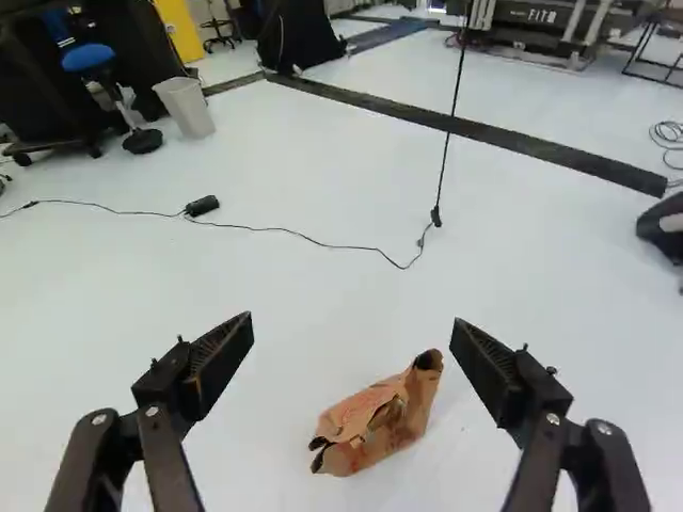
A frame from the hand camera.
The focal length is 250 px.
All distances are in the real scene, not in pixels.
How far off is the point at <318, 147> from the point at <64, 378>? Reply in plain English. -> Looks like 1.99 metres.
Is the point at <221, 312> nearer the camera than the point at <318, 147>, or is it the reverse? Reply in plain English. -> The closer one is the point at <221, 312>.
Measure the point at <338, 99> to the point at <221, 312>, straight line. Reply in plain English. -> Straight line: 2.51 metres.
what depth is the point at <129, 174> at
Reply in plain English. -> It's roughly 1.99 metres from the lens.
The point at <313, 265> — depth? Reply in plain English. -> Somewhere near 1.29 metres.
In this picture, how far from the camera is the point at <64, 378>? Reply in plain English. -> It's 1.01 metres away.
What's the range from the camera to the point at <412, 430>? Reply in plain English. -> About 0.73 metres.
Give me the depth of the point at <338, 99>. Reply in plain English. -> 2.67 metres.
